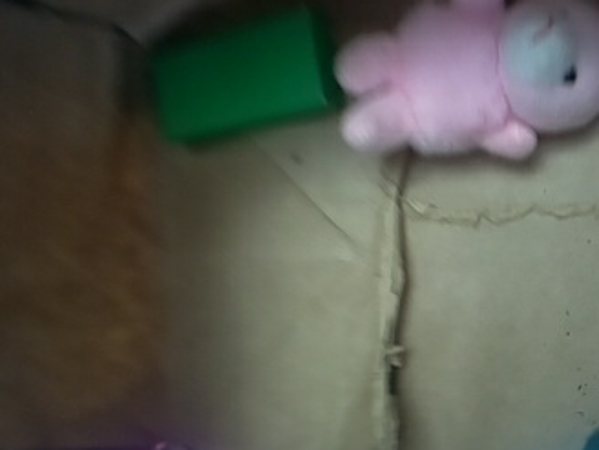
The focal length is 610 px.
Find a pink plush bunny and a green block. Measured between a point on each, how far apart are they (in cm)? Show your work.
Pink plush bunny: pixel (477, 72), depth ≈ 16.7 cm
Green block: pixel (258, 74), depth ≈ 19.5 cm
Offset in the image plane ≈ 6.7 cm
Depth offset = 19.5 − 16.7 = 2.8 cm
Distance = √(offset in the image plane² + depth offset²) = √(6.7² + 2.8²) = 7.3 cm
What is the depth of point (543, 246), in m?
0.203
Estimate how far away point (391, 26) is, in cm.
19.5
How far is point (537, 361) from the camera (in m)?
0.204
